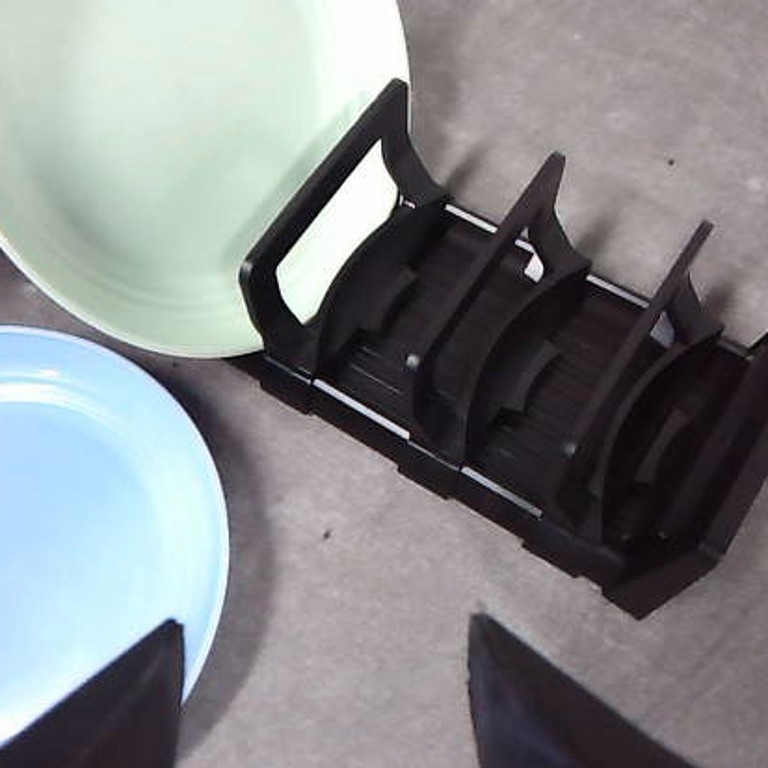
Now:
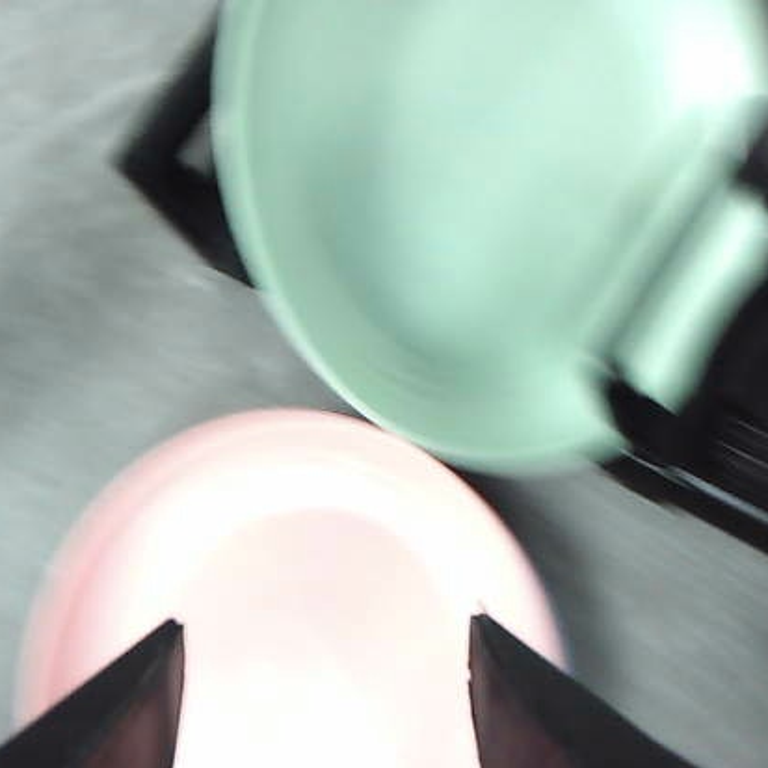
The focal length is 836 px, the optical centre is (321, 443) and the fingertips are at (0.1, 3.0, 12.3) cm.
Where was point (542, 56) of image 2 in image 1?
[227, 21]
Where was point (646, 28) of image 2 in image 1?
[315, 18]
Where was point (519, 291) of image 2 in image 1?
[198, 220]
